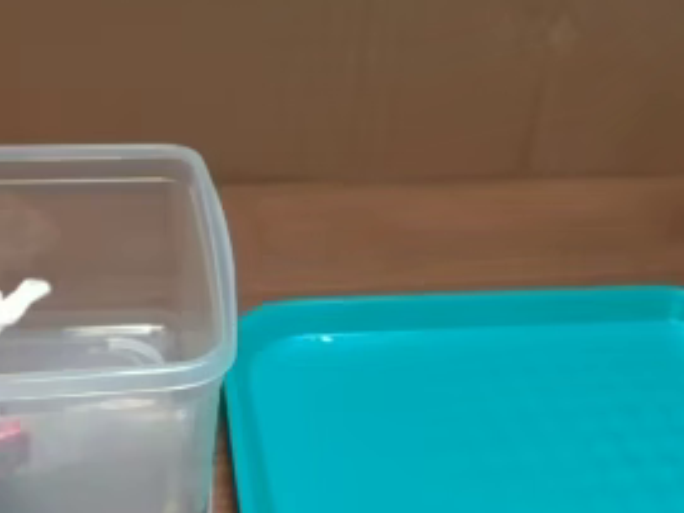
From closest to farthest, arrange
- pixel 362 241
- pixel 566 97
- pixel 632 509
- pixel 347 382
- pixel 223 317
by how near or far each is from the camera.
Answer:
pixel 223 317 < pixel 632 509 < pixel 347 382 < pixel 362 241 < pixel 566 97

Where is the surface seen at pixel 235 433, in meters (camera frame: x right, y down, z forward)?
(-0.047, 0.078, 0.354)

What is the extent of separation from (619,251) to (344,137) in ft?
0.69

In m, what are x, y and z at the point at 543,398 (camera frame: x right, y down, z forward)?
(0.099, 0.071, 0.414)

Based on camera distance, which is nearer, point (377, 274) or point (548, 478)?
point (548, 478)

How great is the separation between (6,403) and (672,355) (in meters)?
0.36

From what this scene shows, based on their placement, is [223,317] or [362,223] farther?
[362,223]

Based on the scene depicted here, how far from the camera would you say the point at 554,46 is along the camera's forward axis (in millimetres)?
628

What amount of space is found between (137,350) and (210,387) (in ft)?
0.59

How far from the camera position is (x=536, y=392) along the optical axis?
418 mm

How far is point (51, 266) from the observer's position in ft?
1.30

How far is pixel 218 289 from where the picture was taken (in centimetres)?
27.7

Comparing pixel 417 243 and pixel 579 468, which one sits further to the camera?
pixel 417 243

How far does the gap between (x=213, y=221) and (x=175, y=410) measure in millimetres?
102

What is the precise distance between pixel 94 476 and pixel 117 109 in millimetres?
391

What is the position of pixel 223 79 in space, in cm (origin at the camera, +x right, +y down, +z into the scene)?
(-8.6, -12.6, 58.9)

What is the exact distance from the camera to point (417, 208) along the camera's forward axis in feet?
2.00

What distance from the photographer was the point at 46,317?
16.11 inches

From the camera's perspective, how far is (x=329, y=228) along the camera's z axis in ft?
1.87

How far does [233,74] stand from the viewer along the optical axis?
588mm

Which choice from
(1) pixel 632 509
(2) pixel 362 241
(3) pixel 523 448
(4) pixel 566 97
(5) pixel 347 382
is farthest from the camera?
(4) pixel 566 97

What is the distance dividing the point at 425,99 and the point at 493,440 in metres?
0.32

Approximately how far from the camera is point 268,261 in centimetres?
52.3
